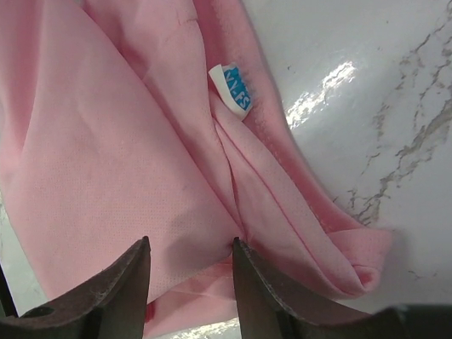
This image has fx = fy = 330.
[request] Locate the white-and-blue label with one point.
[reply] (231, 89)
